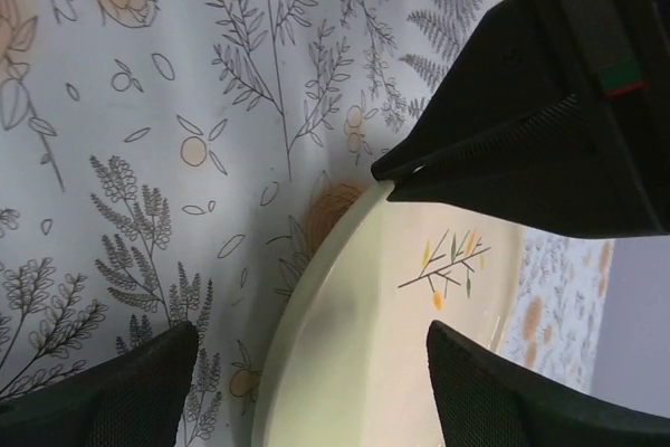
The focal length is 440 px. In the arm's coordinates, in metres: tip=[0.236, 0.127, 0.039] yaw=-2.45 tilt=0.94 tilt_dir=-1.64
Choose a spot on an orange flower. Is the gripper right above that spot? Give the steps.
Orange flower: at (333, 203)
Where the gripper would land: (294, 323)
Offset right in the picture: about 0.041 m
Offset up in the picture: about 0.037 m
Picture right, in the arm's axes = (cos(yaw), sin(yaw)) = (cos(-2.45), sin(-2.45)) = (-0.770, -0.638)
Picture up, in the arm's axes = (-sin(yaw), cos(yaw)) = (0.638, -0.770)
Move = offset right * picture right + offset up * picture up = 0.041 * (-0.770, -0.638) + 0.037 * (0.638, -0.770) = (-0.008, -0.055) m
Target = tip + move = (0.236, 0.127) + (-0.008, -0.055) = (0.228, 0.072) m
Length of the move = sqrt((-0.008)^2 + (-0.055)^2) = 0.056 m
Lined up (within 0.02 m)? 0.056 >= 0.02, so no
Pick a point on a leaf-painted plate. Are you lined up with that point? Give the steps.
Leaf-painted plate: at (348, 444)
Where the gripper would land: (294, 323)
Offset right in the picture: about 0.046 m
Offset up in the picture: about -0.078 m
Picture right, in the arm's axes = (cos(yaw), sin(yaw)) = (cos(-2.45), sin(-2.45)) = (-0.770, -0.638)
Picture up, in the arm's axes = (-sin(yaw), cos(yaw)) = (0.638, -0.770)
Move = offset right * picture right + offset up * picture up = 0.046 * (-0.770, -0.638) + (-0.078) * (0.638, -0.770) = (-0.085, 0.031) m
Target = tip + move = (0.236, 0.127) + (-0.085, 0.031) = (0.151, 0.158) m
Length of the move = sqrt((-0.085)^2 + 0.031^2) = 0.090 m
Lined up (within 0.02 m)? 0.090 >= 0.02, so no
